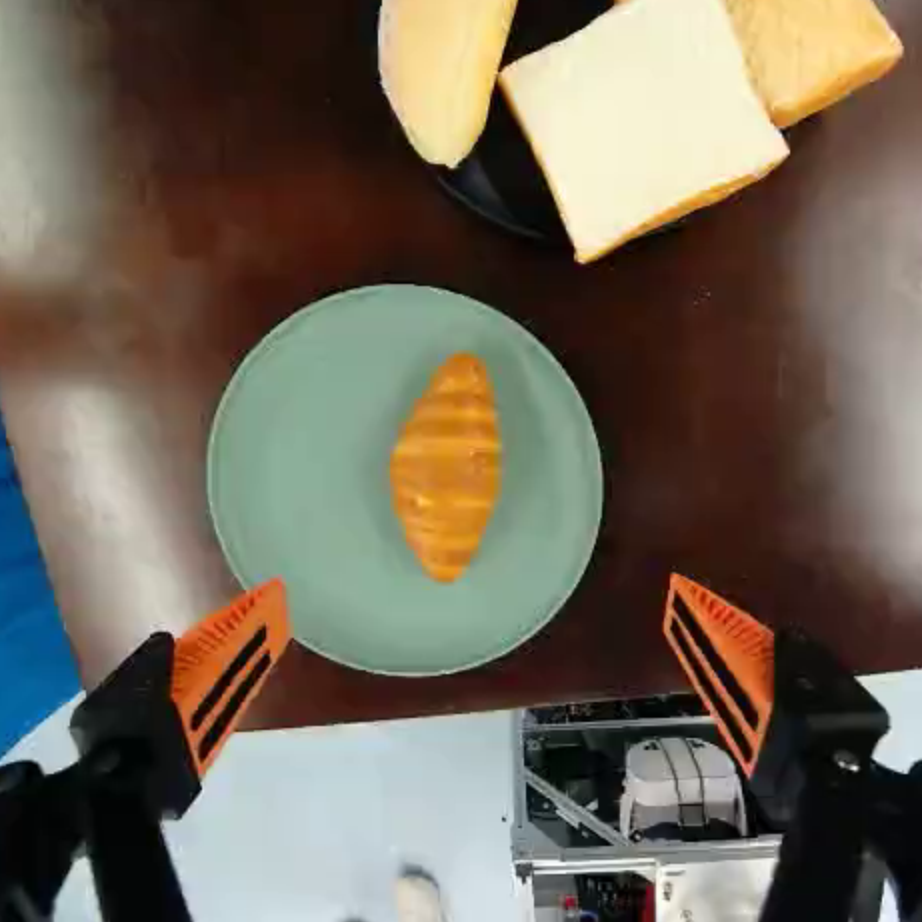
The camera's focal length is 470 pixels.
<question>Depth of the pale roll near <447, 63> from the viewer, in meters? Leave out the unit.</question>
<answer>0.225</answer>
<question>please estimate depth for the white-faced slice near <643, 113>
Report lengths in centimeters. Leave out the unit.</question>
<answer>23.6</answer>
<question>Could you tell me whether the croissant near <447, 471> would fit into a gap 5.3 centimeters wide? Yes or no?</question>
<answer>no</answer>
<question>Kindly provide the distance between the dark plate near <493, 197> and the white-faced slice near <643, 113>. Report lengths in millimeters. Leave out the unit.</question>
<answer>88</answer>
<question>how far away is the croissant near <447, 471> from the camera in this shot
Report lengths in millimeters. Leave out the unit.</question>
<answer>274</answer>
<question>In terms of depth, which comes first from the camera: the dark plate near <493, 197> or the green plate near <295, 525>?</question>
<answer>dark plate</answer>
